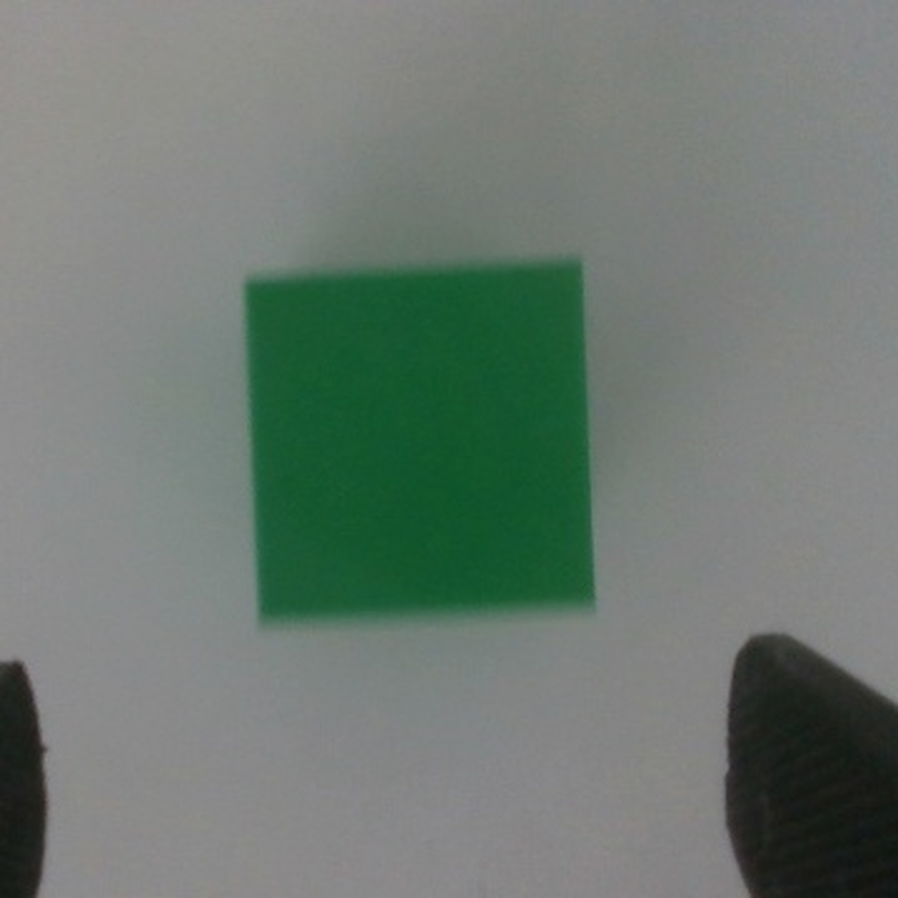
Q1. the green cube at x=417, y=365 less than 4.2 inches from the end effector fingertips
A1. yes

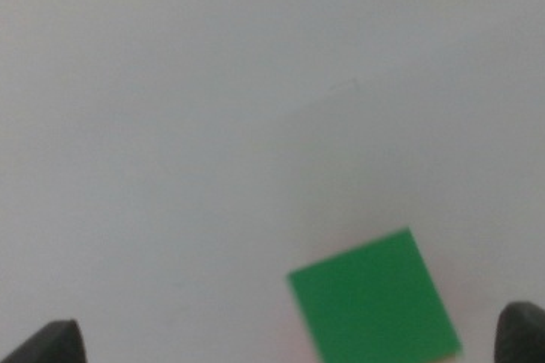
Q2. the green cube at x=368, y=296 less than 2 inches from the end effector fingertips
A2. no

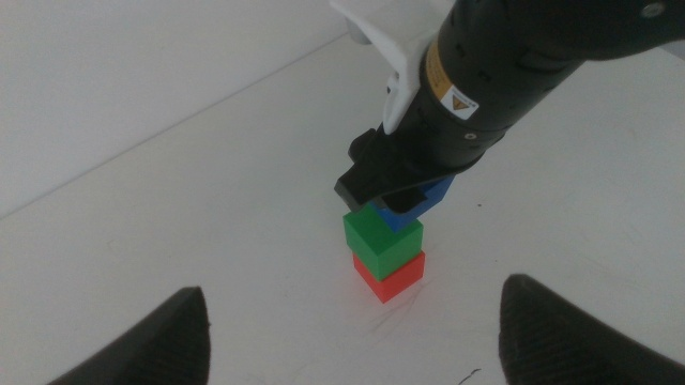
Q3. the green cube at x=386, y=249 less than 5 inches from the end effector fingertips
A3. no

